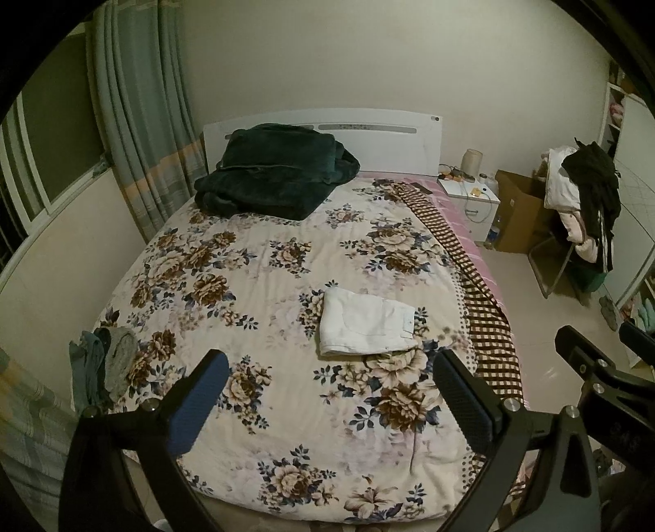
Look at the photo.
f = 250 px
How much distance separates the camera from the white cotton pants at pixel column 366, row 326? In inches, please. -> Around 36.3 inches
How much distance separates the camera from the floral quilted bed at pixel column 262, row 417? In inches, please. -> Around 27.2 inches
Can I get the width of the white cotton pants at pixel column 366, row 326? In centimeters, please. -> Around 36.8 centimeters
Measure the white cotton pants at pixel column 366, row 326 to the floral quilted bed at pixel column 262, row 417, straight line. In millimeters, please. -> Around 498 millimeters
